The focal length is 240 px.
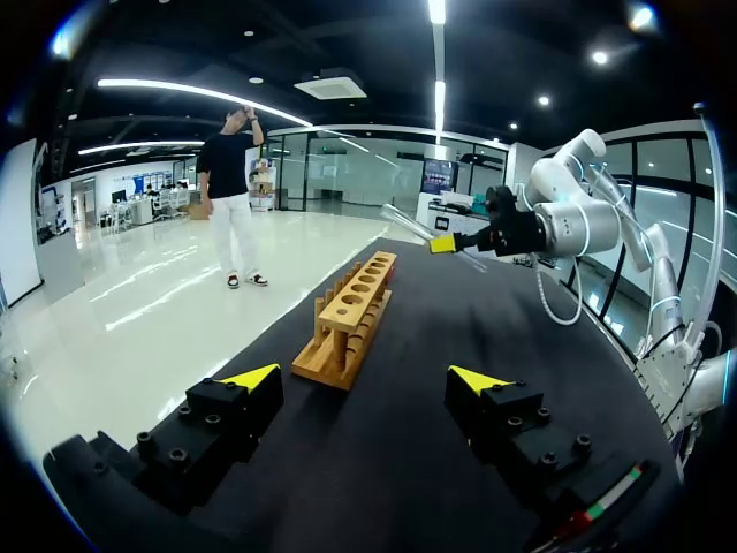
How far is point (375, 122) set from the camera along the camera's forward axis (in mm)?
4706

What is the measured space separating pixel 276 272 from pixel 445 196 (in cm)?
222.6

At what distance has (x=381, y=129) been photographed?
16.009 feet

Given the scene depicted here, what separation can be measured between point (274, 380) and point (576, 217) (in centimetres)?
45.5

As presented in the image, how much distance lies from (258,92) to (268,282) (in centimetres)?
353.3

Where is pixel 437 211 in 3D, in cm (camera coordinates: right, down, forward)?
(69.6, -77.2, 254.6)

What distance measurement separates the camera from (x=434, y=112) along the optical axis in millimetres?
3611

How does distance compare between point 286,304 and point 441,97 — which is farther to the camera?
point 441,97

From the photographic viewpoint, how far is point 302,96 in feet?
11.010

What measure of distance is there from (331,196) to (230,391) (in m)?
6.034

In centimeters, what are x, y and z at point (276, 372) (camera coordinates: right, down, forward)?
(-4.8, 4.5, 10.7)

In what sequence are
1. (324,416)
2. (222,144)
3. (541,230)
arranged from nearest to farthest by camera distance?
1. (324,416)
2. (541,230)
3. (222,144)

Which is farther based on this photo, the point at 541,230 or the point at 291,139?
the point at 291,139

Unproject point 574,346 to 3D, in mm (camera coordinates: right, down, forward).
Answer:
(380, 123, 332)

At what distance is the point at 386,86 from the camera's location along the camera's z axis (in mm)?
2924

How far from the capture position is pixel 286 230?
13.620 ft

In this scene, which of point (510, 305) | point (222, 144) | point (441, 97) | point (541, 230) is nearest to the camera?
point (541, 230)

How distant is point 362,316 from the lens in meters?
0.235

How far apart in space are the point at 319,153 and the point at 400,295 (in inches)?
234.43

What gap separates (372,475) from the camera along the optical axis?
0.151 meters

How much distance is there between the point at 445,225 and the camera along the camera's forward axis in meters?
2.563

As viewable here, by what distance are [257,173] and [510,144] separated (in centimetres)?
608.6

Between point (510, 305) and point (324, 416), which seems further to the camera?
point (510, 305)
